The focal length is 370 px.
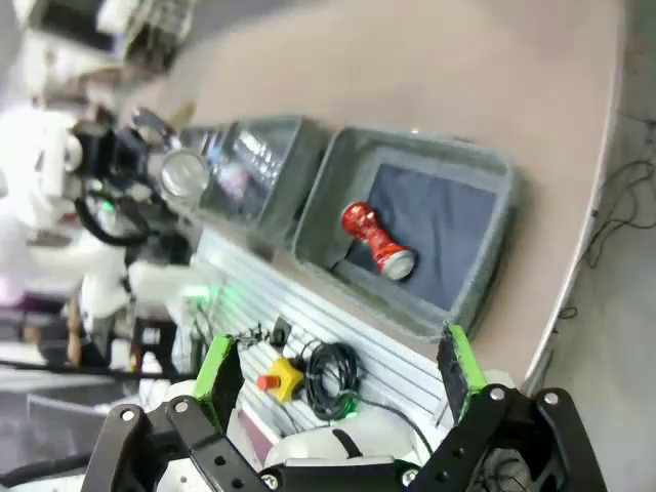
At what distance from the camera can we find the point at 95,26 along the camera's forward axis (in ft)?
11.661

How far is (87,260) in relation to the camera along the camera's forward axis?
0.879m

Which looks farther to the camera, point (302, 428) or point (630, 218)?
point (630, 218)

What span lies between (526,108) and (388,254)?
0.894ft

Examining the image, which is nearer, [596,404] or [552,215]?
[552,215]

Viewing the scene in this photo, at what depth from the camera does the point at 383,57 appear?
0.606m

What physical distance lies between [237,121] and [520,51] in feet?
1.942

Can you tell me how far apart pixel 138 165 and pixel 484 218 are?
1.408ft

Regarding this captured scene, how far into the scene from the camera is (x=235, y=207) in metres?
0.831

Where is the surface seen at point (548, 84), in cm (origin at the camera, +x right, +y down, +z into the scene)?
(28.9, -22.2, 39.6)

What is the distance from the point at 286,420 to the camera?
2.717 feet

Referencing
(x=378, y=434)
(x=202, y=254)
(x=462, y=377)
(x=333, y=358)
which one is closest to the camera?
(x=462, y=377)

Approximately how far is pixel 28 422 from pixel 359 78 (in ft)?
12.923

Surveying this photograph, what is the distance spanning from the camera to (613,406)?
2.781ft

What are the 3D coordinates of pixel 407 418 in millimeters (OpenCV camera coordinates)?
(138, 289, 602)

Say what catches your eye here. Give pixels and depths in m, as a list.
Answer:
- red can (373, 236): 0.511 m
- basket (314, 204): 0.557 m

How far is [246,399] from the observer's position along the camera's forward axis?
3.102 feet

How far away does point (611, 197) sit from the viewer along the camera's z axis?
0.954m
